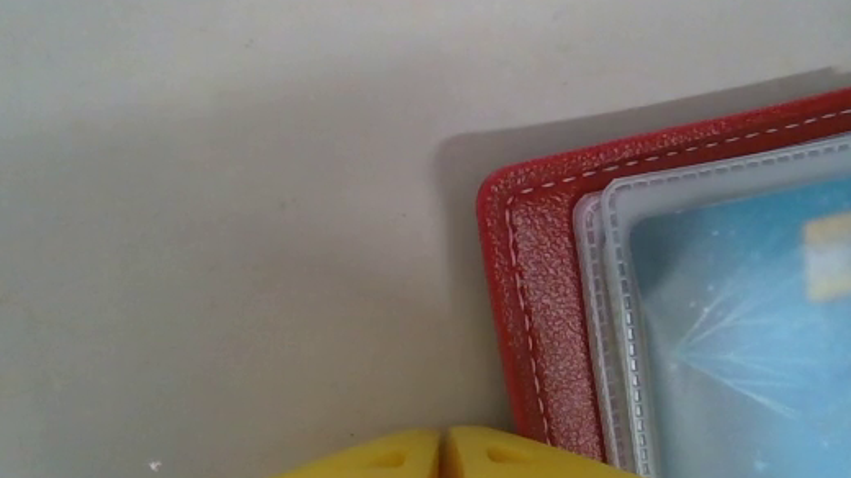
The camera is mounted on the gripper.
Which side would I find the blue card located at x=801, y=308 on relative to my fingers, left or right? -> Right.
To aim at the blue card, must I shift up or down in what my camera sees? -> Up.
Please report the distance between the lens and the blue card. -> 3.4 in.
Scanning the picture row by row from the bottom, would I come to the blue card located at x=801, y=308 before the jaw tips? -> No.
